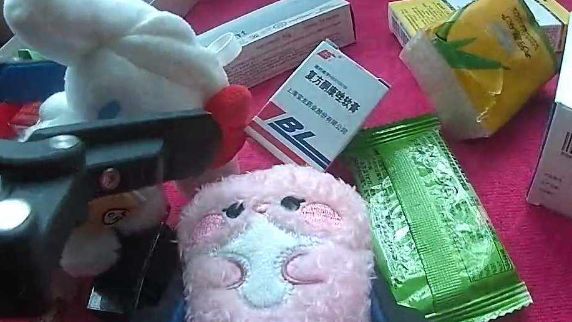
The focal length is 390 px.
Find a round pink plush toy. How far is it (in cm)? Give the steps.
Location: (277, 245)
Edge pixels: (185, 291), (372, 273)
Size in pixels = sqrt((372 - 185)^2 + (291 - 273)^2) = 188 px
Actual size ≈ 5.2 cm
Depth = focal length * actual size / size in pixels = 390 * 5.2 / 188 = 10.8 cm
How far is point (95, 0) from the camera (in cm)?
9.8
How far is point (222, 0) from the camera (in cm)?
35.4
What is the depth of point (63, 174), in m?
0.071
